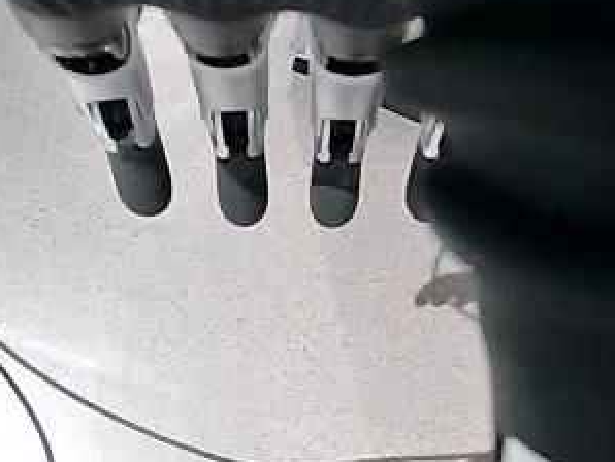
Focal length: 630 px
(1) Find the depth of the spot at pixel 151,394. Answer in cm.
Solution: 58.4 cm
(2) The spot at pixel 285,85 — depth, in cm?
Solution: 71.6 cm
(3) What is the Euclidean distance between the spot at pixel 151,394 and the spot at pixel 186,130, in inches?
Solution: 10.8 in
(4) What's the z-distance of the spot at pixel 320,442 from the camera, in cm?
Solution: 58.9 cm
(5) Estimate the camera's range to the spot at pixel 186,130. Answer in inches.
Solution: 27.0 in
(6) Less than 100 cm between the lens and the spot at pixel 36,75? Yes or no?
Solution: Yes
